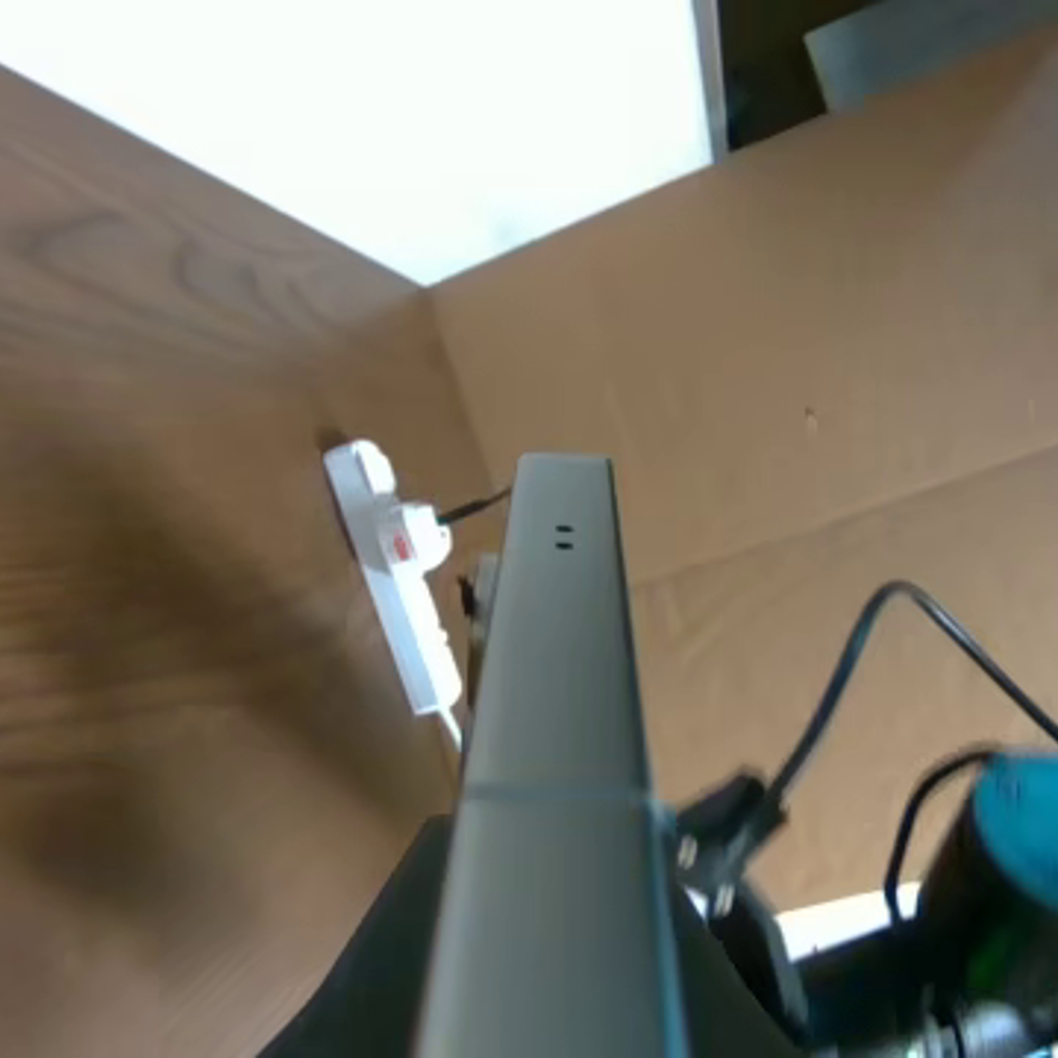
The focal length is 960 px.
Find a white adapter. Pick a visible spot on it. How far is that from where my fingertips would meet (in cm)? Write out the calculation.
Where the fingertips would meet: pixel (534, 867), depth: about 9.5 cm
White adapter: pixel (401, 539), depth: about 67.2 cm
Ahead = object depth - fingertip depth = 67.2 - 9.5 = 57.7 cm
Right of the fingertips: about -9.9 cm
Down from the fingertips: about -2.7 cm
Straight-line distance = sqrt(ahead^2 + right^2 + down^2) = sqrt(57.7^2 + (-9.9)^2 + (-2.7)^2) = 58.6 cm
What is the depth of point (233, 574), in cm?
53.8
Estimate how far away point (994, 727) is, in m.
1.000
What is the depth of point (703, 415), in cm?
105.6
